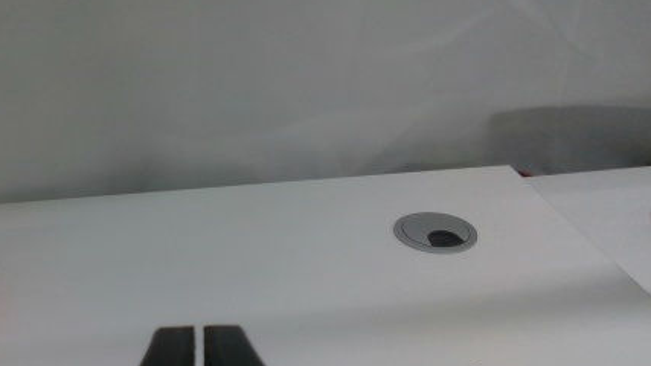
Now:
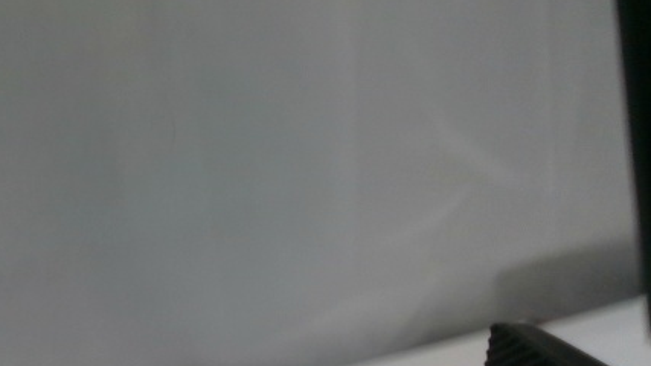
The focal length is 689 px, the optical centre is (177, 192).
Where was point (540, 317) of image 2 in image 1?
[524, 171]
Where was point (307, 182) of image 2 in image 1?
out of view
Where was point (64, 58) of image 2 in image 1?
out of view
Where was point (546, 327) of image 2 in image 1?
[528, 180]
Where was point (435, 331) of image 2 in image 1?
[414, 163]
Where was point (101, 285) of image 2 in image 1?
[65, 35]
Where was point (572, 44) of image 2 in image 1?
out of view
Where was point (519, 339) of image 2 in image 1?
on the gripper
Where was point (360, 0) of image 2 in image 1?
out of view
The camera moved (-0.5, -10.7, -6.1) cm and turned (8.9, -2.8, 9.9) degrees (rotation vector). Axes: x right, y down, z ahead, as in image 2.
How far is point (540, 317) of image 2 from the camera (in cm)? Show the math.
Same point in image 1: (524, 171)
Lens distortion: small
Corrected for the turn = (524, 171) rotated by (-8.9, 2.8, -9.9) degrees = (568, 215)
Parallax in y = 215 − 317 = -102 px
Pixels from centre = 215 − 192 = 23 px
Depth = (focal length × move down − pixels from centre × move ahead) ÷ parallax = (689 × (-10.7) − 23 × (-6.1)) ÷ (-102) = (-7372.3 − (-140.3)) ÷ (-102) = -7232 ÷ (-102) = 70.9 cm
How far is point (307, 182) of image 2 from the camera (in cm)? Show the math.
Same point in image 1: out of view, so can't triangulate
Estimated depth ≈ 61.8 cm
